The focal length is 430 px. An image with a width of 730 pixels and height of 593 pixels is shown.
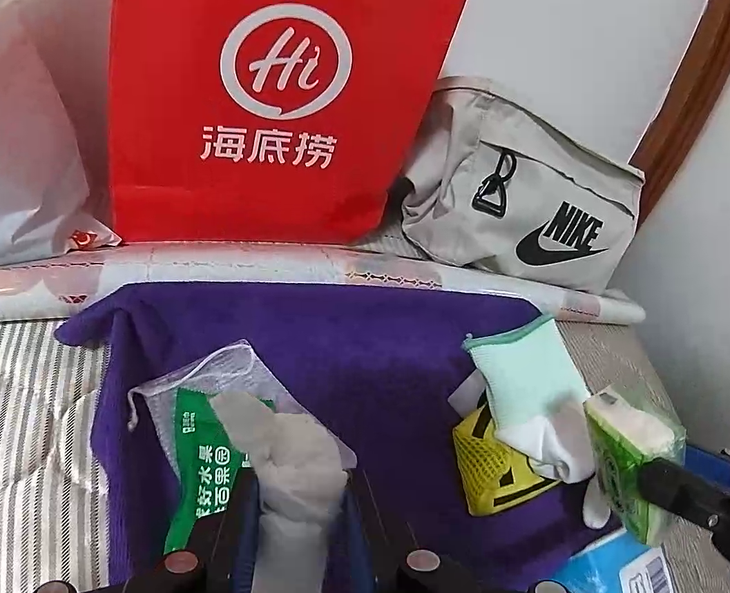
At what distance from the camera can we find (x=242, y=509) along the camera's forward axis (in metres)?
0.088

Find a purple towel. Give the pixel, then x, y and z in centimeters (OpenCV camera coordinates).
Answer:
(341,351), at (-1.6, 3.7, 28.7)

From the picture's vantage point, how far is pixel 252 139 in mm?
279

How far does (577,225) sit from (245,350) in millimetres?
356

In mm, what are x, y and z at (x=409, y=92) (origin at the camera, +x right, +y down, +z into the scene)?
(38, -154, 293)

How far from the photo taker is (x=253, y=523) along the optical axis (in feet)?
0.304

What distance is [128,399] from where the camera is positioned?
0.603ft

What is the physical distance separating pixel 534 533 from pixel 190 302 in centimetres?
26.7

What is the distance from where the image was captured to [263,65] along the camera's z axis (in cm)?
24.2

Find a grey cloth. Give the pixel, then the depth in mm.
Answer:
[289, 482], 101 mm

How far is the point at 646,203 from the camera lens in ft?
1.980

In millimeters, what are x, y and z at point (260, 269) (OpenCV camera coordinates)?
(-67, -18, 271)

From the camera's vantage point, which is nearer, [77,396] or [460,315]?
[77,396]

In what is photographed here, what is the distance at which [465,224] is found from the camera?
37.8 cm

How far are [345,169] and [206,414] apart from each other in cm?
21.1

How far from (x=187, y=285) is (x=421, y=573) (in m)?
0.217

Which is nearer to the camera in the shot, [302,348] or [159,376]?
[159,376]

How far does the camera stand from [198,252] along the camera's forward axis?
0.268m

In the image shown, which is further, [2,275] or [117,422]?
[2,275]
